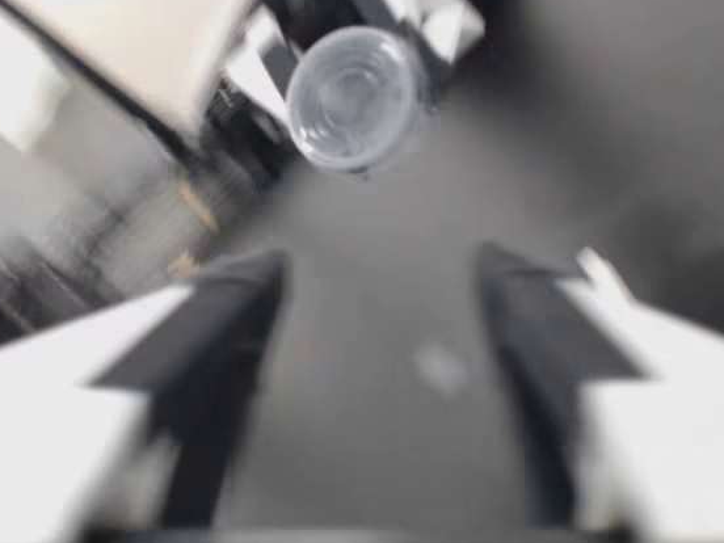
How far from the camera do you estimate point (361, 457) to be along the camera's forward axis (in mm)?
502

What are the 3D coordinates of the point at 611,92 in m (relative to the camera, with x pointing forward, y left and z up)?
(0.507, -0.151, 0.109)

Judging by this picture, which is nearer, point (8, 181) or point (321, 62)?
point (321, 62)

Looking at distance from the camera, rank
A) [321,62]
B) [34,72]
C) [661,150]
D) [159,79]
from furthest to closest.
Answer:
[34,72]
[159,79]
[661,150]
[321,62]

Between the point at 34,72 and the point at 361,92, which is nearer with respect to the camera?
the point at 361,92

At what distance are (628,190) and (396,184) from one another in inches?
9.57

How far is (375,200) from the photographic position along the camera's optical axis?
0.669 meters

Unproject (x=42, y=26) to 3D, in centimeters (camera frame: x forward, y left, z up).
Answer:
(106.6, 41.0, 31.5)

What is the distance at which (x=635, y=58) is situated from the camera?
20.01 inches

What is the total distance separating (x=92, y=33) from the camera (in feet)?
3.555

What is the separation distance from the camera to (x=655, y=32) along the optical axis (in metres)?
0.507

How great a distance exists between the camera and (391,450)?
48.5cm

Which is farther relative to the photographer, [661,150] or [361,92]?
[661,150]

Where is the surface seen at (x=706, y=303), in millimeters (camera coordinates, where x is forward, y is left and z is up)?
(369, -152, -14)

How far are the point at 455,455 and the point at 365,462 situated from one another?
0.232 feet

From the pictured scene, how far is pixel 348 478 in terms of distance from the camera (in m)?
0.502

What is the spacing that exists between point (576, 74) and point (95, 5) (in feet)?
2.425

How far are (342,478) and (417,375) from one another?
7.7 cm

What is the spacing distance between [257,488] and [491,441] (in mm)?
207

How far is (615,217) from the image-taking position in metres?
0.443

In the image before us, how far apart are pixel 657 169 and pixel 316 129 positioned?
250mm

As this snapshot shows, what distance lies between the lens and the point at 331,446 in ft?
1.747

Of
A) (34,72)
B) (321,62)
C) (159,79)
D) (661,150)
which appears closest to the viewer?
(321,62)
